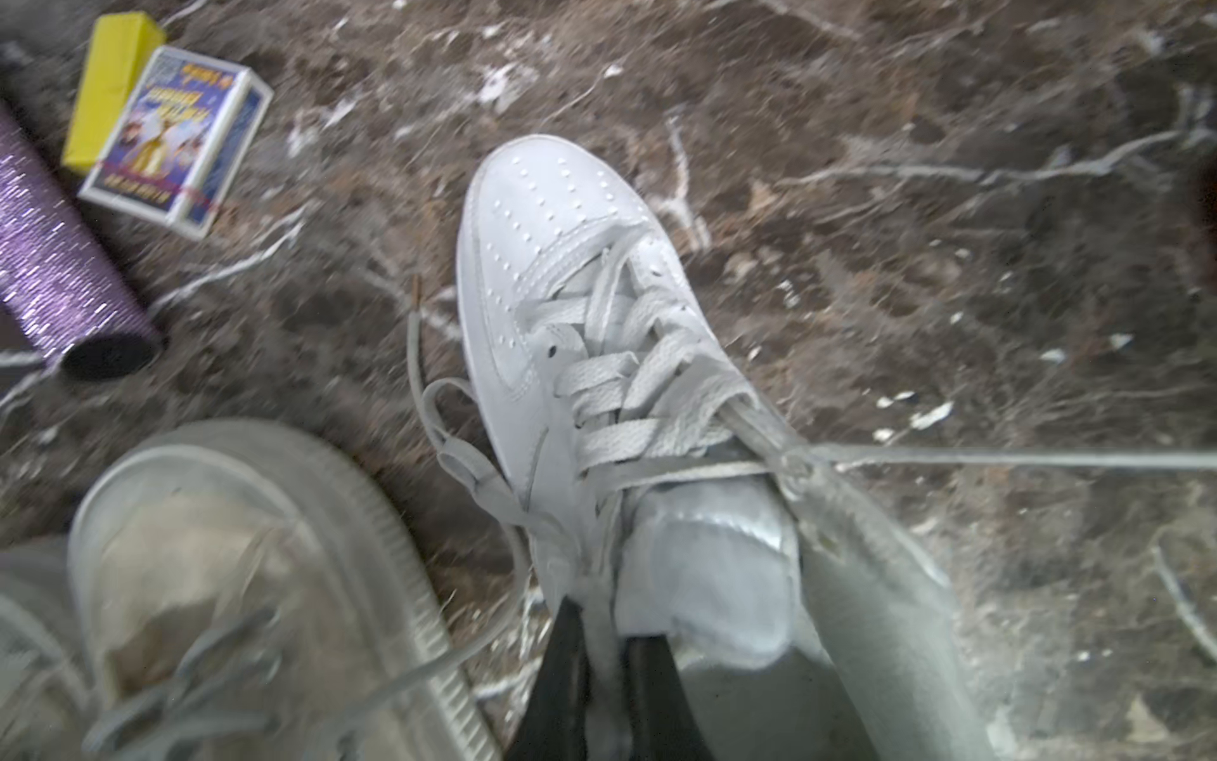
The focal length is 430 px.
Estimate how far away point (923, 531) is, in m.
0.177
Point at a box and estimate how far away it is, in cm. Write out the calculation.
Position in the image: (162, 172)
Endpoints: (141, 217), (216, 59)
Apparent size = √((216 − 141)² + (217 − 59)²) = 175 px
True size ≈ 9.0 cm
Depth = focal length × true size / apparent size = 430 × 9.0 / 175 = 22.1 cm
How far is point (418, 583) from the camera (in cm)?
18.0
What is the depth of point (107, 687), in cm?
13.8
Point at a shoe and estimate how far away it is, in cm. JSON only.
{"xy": [255, 598], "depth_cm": 14.2}
